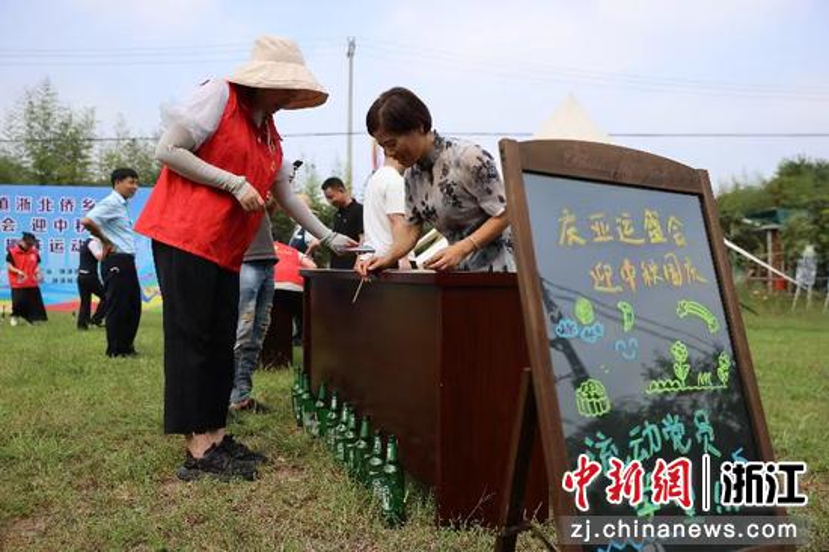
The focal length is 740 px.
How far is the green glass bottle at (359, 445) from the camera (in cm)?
274.0
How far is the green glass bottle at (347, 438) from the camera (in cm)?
290.2
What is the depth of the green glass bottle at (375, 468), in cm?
249.2
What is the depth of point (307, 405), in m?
3.691
